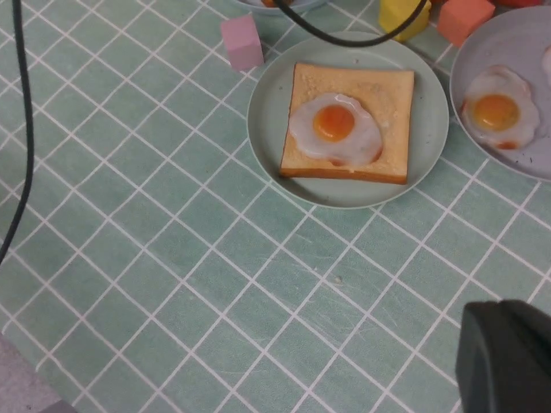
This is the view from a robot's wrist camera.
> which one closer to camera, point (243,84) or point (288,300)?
The nearer to the camera, of point (243,84) and point (288,300), is point (288,300).
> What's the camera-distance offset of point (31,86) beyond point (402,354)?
Behind point (402,354), at a greater camera distance, sits point (31,86), by 0.144 m.
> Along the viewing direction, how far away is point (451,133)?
Measured from the camera, point (451,133) is 0.491 m away.
